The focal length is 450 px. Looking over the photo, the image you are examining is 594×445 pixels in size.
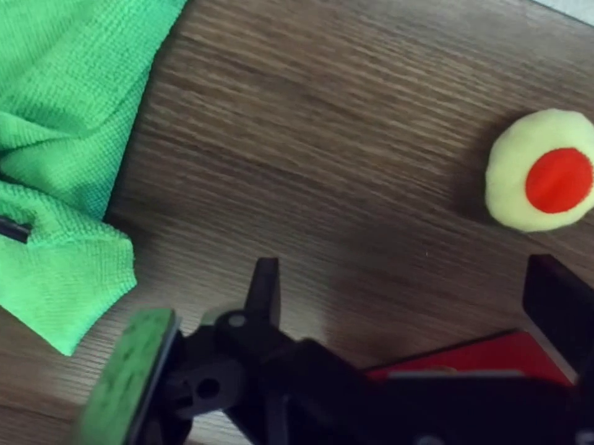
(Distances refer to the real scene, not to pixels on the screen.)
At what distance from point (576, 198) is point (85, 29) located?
0.701 feet

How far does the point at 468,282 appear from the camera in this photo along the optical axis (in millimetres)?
239

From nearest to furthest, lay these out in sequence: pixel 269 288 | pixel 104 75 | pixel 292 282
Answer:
pixel 269 288, pixel 104 75, pixel 292 282

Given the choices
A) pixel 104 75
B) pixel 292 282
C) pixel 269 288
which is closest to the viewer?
pixel 269 288

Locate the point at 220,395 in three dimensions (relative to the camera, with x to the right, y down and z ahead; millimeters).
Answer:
(-19, 43, 115)

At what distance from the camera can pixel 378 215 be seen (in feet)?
0.75

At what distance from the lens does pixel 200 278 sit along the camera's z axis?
9.64 inches

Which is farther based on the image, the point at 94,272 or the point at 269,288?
the point at 94,272

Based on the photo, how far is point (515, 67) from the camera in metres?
0.20

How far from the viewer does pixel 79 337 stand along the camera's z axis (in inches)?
9.20

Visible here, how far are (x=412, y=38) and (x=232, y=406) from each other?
0.553ft

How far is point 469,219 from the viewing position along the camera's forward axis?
0.23m

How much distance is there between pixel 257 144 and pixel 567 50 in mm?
148

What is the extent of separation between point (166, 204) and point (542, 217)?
0.18 m

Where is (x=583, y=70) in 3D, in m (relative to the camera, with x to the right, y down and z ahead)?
(0.131, -0.070, 0.200)

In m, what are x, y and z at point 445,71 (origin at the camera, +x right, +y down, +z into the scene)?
(0.068, -0.069, 0.204)

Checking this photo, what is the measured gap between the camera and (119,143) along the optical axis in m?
0.22

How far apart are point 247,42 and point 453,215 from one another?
129 millimetres

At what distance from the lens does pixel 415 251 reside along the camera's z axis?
0.768 ft

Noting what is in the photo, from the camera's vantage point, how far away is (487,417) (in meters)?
0.08

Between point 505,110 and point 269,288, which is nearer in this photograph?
point 269,288

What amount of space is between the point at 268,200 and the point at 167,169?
5.1cm
